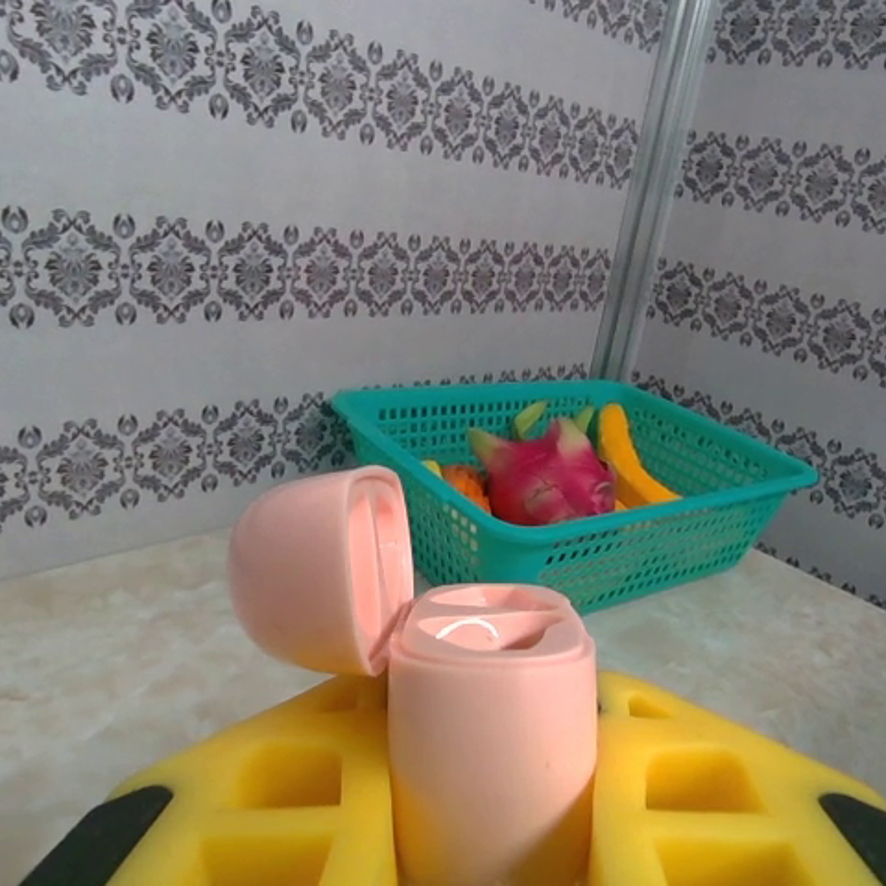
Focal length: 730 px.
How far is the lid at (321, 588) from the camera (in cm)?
7.6
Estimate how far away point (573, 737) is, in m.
0.066
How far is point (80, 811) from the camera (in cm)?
32.7
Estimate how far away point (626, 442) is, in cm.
69.1
